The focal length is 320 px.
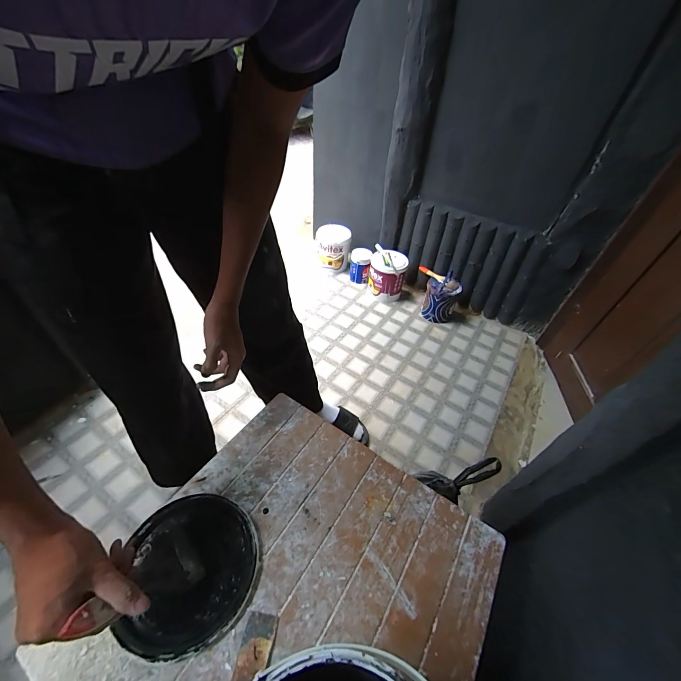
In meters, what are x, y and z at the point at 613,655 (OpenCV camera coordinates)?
(0.324, 0.372, 0.373)

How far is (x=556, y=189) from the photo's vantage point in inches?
44.89

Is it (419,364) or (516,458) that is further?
(419,364)

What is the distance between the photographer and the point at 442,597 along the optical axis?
42.3cm

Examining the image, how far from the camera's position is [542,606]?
505mm

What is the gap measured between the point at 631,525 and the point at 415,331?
3.788 ft

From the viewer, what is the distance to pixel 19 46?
202mm

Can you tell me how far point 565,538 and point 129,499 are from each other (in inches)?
40.96

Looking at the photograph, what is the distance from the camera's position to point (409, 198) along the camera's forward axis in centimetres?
144.8

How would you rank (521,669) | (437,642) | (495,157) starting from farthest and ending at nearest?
(495,157) → (521,669) → (437,642)

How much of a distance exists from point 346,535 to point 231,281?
0.412 meters

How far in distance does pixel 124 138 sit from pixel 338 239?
52.88 inches

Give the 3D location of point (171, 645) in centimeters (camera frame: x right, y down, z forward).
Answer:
(-19.6, 35.4, 36.6)

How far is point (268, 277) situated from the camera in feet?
1.975

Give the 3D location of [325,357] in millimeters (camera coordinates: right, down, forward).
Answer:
(-65, 73, 1330)

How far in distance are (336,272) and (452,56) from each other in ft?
3.350

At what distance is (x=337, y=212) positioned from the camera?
1722 millimetres

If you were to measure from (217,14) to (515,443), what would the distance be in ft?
4.254

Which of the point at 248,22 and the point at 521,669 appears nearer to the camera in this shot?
the point at 248,22

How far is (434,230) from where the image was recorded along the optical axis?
1472 mm

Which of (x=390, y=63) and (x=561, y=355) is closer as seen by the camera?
(x=390, y=63)

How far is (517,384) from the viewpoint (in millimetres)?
1331

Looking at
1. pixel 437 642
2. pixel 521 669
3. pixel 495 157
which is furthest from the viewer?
pixel 495 157
